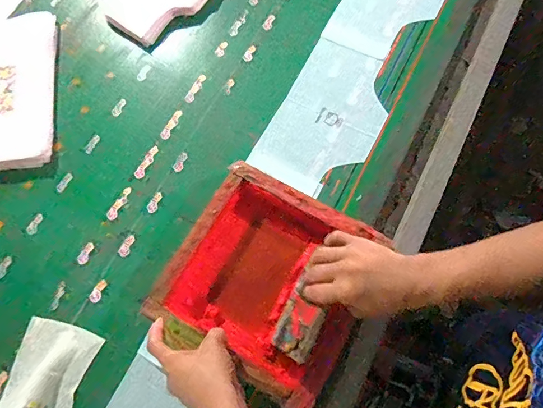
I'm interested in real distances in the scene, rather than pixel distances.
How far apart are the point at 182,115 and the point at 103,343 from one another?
365 millimetres

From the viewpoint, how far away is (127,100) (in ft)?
2.325

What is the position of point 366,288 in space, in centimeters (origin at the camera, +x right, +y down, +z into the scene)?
(10.5, 9.2, 44.8)

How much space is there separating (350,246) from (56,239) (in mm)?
459

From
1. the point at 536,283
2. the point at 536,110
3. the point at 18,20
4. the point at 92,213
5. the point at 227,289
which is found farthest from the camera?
the point at 536,110

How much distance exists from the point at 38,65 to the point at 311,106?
482 mm

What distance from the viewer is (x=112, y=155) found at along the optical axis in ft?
2.249

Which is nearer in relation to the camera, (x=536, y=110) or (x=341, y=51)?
(x=341, y=51)

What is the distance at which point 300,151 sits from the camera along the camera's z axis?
2.130ft

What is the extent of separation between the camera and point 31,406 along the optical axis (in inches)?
22.29

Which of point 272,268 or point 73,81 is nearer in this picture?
point 272,268

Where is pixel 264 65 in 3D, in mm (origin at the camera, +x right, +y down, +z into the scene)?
(-12, -240, 695)

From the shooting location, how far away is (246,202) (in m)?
0.606

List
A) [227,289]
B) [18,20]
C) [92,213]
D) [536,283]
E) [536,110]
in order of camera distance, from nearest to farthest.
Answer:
[536,283]
[227,289]
[92,213]
[18,20]
[536,110]

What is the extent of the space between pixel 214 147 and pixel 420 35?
0.409 meters

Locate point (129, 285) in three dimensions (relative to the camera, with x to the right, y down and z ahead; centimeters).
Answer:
(-21.0, 12.0, 62.7)

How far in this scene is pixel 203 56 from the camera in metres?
0.715

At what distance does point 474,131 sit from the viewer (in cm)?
100.0

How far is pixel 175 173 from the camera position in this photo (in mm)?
661

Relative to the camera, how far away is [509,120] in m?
0.950

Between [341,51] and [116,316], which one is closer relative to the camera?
[116,316]

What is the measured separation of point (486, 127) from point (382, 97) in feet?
1.555

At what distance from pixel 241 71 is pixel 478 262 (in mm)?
481
